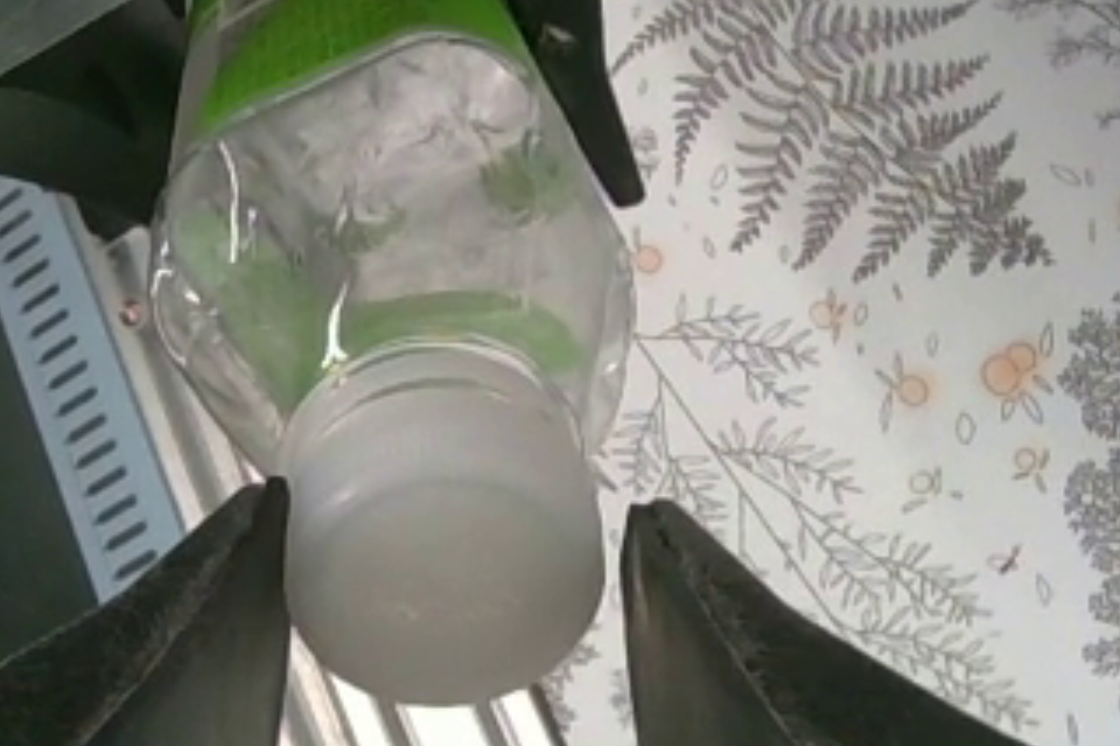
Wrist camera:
Input: Between the white cap at (446,548) and the bottle at (390,260), which is wider in real life?
Output: the bottle
Input: Considering the location of the white cap at (446,548), what displacement along the camera's left/right, up/down and forward/back would the bottle at (390,260) need to reach it?
Output: 0.007 m to the right, 0.029 m down, 0.026 m back
